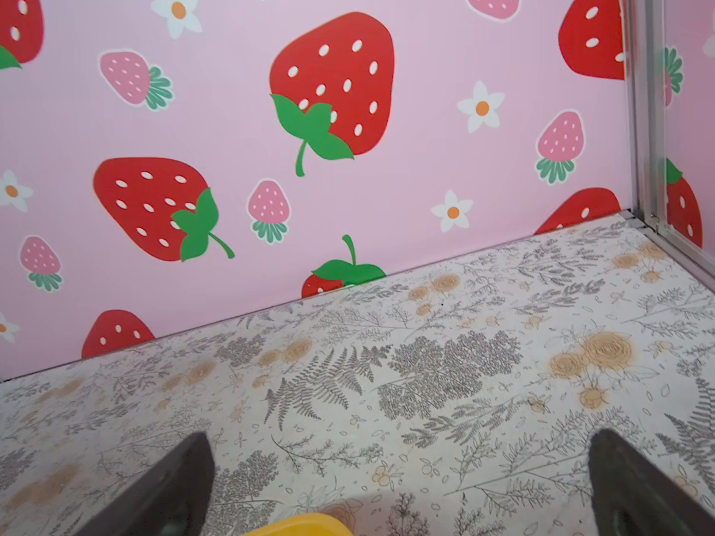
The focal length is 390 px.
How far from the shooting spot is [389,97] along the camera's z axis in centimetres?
51.6

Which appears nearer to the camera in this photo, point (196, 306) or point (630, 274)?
point (630, 274)

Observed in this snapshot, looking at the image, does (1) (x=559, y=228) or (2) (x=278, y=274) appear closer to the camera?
(1) (x=559, y=228)

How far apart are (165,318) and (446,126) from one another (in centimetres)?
57.6

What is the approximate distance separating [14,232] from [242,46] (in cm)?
49.1

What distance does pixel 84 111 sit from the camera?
585 millimetres

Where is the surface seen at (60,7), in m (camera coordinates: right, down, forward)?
(-0.380, -0.318, 0.522)

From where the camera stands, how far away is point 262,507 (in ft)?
1.198

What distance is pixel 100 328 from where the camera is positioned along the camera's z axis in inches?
30.20

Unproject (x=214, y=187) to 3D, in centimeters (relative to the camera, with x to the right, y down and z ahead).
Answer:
(-21.4, -11.9, 61.4)

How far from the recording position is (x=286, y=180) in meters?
0.593

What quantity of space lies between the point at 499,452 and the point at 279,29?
516mm

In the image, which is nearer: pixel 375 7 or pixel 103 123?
pixel 375 7

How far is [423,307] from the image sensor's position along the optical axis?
1.661ft

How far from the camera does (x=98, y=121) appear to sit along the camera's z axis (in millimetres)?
589

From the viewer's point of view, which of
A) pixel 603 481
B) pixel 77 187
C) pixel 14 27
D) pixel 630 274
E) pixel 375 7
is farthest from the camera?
pixel 77 187

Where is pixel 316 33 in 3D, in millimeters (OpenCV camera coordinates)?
(-52, -288, 491)

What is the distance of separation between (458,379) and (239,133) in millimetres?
434

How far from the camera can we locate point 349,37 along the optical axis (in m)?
0.487

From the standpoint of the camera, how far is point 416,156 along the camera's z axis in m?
0.549

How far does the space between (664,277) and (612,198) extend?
0.632 feet

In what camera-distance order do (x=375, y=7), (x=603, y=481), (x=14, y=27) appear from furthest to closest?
1. (x=14, y=27)
2. (x=375, y=7)
3. (x=603, y=481)

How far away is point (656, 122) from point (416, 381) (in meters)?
0.440
